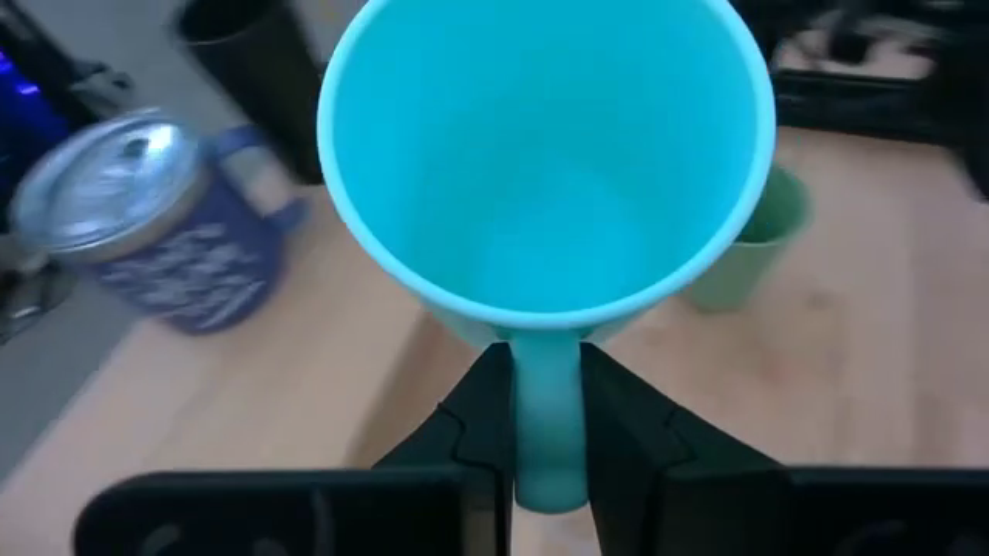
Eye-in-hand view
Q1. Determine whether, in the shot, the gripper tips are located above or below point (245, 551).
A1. above

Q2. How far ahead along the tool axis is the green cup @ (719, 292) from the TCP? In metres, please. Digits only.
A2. 0.276

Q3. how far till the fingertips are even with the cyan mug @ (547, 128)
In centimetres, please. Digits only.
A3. 5.4

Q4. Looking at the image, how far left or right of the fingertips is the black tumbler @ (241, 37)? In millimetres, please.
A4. 157 to the left

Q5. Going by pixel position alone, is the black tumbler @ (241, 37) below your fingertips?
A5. no

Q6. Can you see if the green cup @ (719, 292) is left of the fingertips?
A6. no

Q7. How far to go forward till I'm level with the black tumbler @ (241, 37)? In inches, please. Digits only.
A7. 8.5

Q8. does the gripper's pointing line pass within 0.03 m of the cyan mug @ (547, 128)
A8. no

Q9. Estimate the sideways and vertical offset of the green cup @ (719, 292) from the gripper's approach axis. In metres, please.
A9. 0.166 to the right, then 0.088 down

